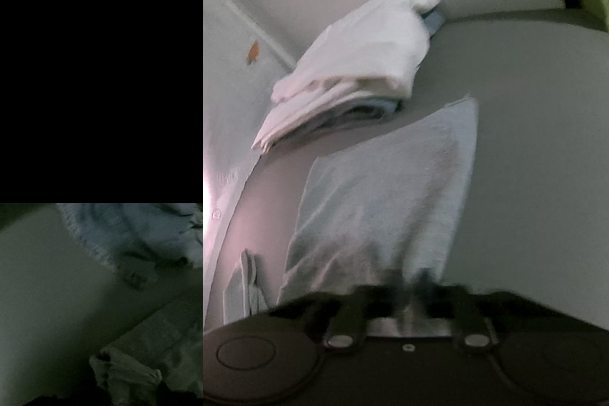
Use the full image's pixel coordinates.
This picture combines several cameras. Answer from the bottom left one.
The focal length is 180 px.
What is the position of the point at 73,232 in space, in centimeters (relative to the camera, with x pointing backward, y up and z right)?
(-20.6, 8.7, -3.7)

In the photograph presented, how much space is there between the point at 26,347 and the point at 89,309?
7.5 centimetres

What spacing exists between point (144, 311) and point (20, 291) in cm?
14.3

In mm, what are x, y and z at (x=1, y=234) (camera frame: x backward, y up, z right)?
(-184, 88, -123)

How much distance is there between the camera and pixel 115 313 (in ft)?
0.66

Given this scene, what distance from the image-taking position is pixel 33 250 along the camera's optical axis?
0.19 m

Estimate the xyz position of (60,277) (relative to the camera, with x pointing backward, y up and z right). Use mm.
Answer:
(-192, 30, -45)

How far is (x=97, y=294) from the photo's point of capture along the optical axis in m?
0.20

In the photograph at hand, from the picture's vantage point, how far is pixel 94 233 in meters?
0.20

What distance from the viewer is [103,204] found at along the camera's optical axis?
0.21 m

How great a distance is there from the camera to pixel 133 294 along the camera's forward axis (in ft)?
0.72

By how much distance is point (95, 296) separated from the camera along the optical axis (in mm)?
199

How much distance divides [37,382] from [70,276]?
4.46 inches

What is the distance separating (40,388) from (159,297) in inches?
7.12

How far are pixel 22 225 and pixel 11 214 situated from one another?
0.03 metres

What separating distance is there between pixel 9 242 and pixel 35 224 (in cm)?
4.0

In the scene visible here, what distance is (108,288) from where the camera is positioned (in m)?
0.21

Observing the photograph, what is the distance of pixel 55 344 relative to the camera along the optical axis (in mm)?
167
